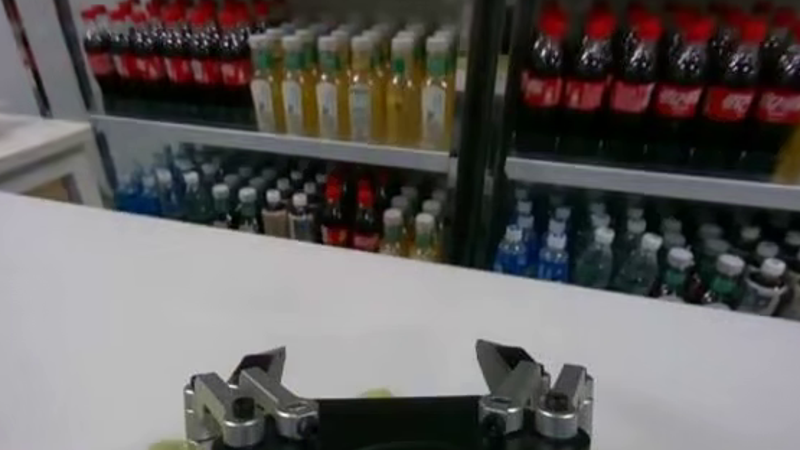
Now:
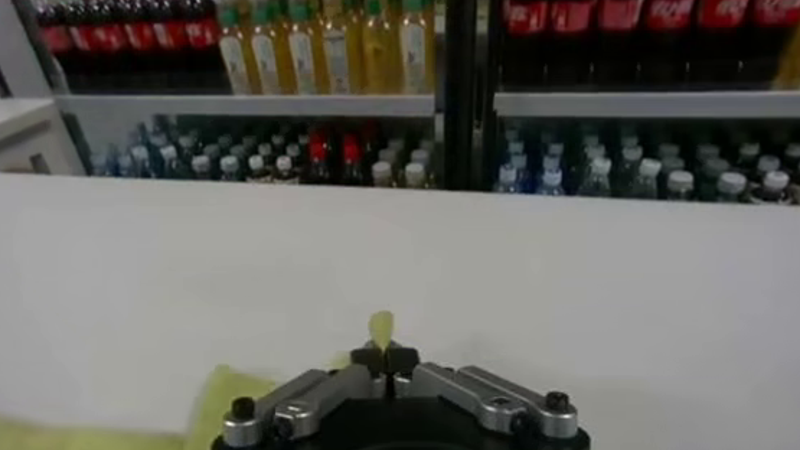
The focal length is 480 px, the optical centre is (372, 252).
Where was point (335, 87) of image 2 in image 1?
[355, 135]
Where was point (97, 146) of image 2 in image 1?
[123, 163]
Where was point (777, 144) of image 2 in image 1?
[777, 229]
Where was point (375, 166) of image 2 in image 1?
[387, 213]
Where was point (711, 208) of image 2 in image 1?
[692, 309]
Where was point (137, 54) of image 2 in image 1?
[173, 85]
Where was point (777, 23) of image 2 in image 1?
[779, 122]
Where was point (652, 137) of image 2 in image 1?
[657, 209]
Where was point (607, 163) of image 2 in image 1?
[611, 234]
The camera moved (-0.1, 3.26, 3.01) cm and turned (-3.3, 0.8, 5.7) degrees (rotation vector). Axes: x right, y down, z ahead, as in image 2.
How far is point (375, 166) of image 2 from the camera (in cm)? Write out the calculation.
In image 1: (387, 213)
Lens distortion: small
With the camera's turn undone = (387, 213) rotated by (3.3, -0.8, -5.7) degrees = (375, 184)
Shift in y = 184 - 166 = 18 px
Pixels from centre = 184 - 252 = -68 px
Depth = (focal length * move down - pixels from centre * move ahead) / shift = (480 * 3.26 - (-68) * 3.01) / 18 = (1564.8 - (-204.68)) / 18 = 1769.48 / 18 = 98.3 cm
